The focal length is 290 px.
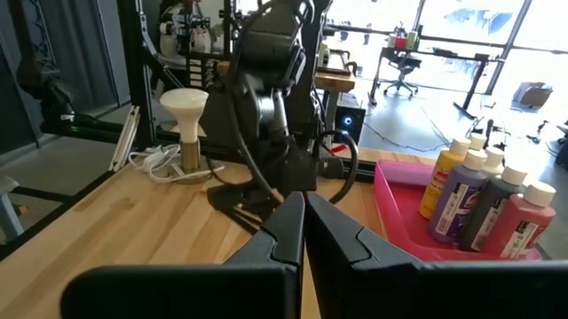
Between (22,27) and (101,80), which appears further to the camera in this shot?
(101,80)

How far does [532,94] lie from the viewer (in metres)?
3.64

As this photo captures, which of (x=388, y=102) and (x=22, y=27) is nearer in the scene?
(x=22, y=27)

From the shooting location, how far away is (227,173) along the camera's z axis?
0.63 metres

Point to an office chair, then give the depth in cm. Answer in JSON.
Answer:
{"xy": [406, 70], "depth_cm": 394.8}

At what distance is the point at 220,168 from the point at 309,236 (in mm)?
506

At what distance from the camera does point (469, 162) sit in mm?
442

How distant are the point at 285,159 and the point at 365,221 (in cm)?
27.5

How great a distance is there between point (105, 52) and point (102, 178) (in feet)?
10.18

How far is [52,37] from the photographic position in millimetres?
2494

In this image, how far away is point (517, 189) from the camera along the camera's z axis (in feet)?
1.31

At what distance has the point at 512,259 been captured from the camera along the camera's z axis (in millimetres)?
391

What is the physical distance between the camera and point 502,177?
0.42 m

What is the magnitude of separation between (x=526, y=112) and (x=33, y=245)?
4.75m

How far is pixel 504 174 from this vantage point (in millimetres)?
418

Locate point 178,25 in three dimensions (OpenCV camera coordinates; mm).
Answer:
(-598, -761, 1659)

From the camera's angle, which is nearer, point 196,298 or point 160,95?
point 196,298

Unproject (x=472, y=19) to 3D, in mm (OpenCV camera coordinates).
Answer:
(2415, -1737, 3620)
